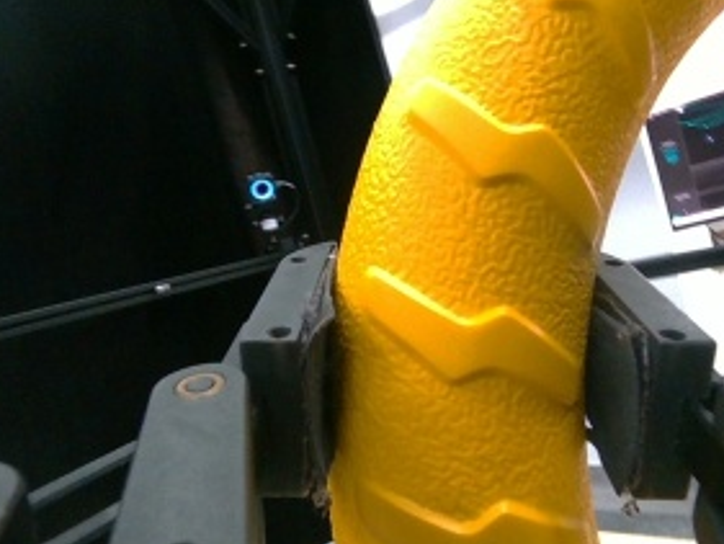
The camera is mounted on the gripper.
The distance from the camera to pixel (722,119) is 140.1 centimeters.
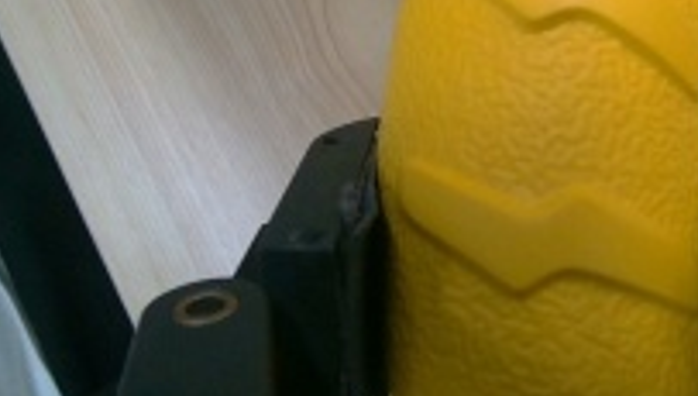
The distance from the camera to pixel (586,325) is 7.0 centimeters.
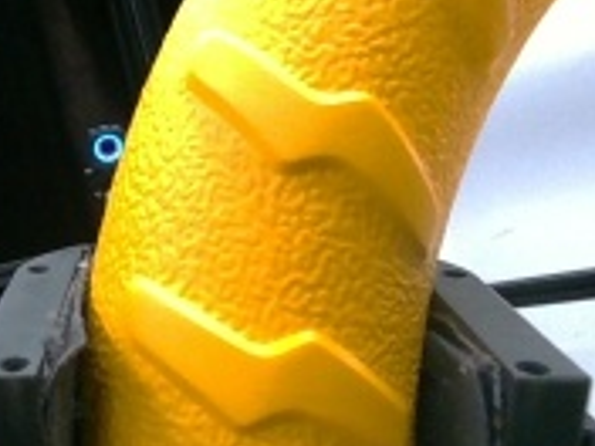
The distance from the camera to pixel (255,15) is 7.5 centimeters.
